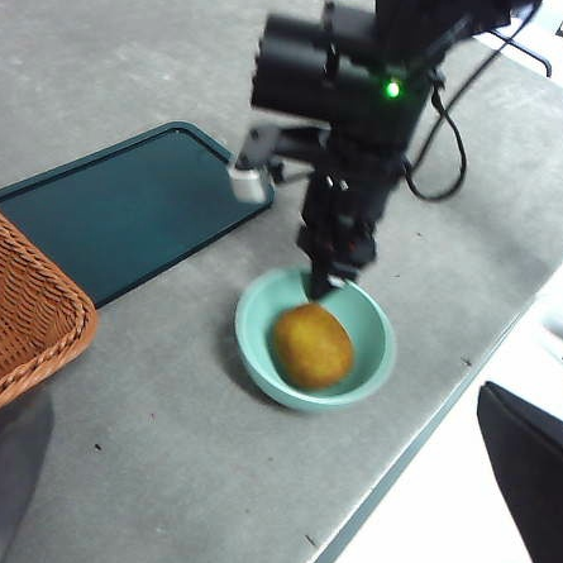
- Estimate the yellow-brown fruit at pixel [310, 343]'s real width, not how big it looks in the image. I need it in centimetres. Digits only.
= 6.0
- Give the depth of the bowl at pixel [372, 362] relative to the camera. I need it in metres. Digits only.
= 0.444
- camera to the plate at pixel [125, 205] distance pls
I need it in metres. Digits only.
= 0.560
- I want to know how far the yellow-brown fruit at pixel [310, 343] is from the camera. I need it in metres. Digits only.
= 0.440
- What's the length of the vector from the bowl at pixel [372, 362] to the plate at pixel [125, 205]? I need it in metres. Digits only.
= 0.281
